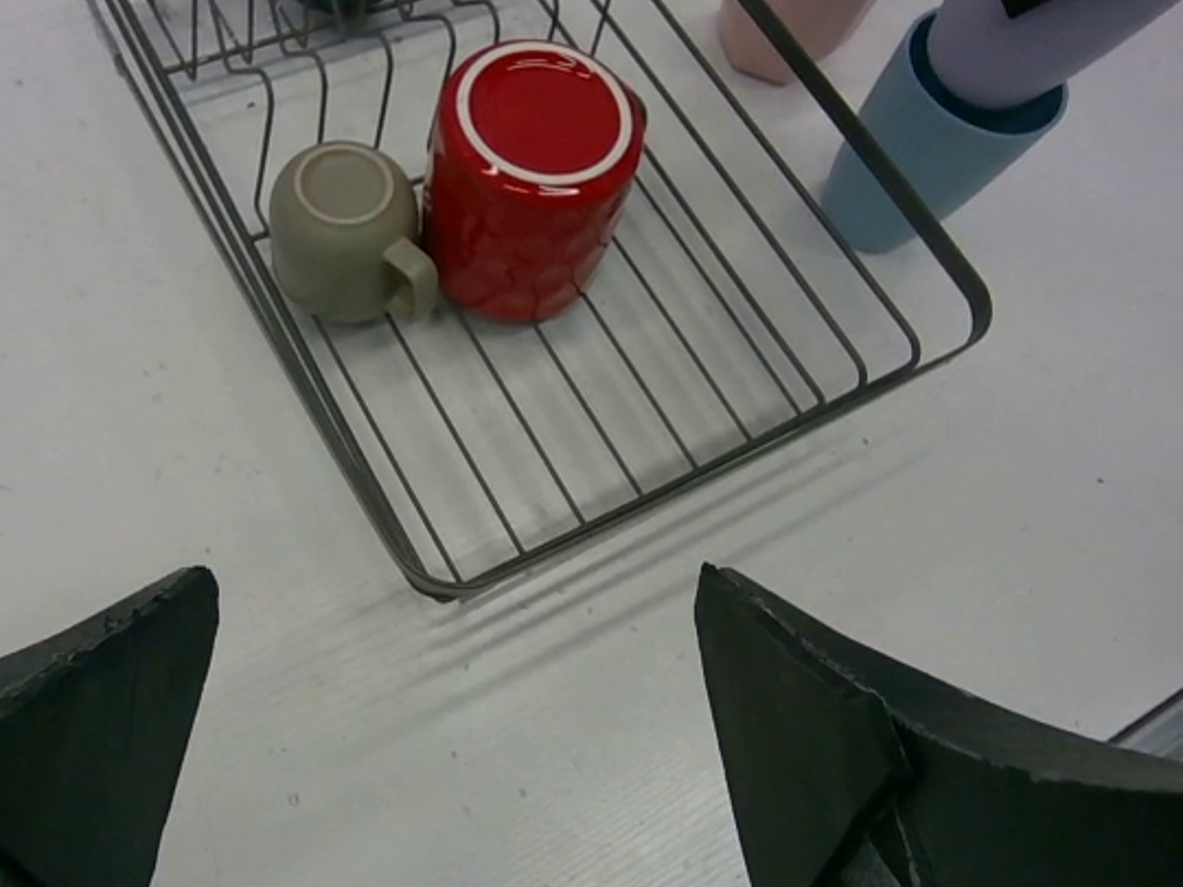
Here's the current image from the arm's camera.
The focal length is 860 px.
Edge to edge, the red mug spans three inches.
Along the camera's viewing axis, the light blue cup at <951, 147> is fifteen inches out.
The camera sees the red mug at a depth of thirteen inches.
The depth at the rack is seventeen inches.
The actual length of the red mug is close to five inches.
